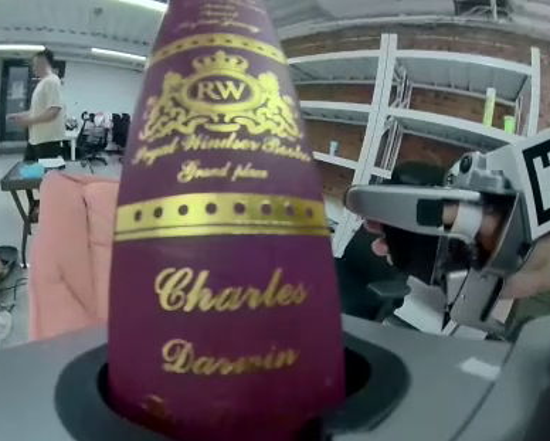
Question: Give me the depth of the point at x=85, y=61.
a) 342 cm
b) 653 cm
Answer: a)

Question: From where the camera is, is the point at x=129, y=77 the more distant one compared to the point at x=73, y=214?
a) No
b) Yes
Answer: b)

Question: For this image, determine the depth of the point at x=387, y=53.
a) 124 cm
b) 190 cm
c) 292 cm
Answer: a)

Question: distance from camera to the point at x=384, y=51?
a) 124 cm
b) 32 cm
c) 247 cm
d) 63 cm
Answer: a)

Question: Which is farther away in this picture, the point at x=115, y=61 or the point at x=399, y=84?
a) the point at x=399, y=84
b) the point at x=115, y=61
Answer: b)

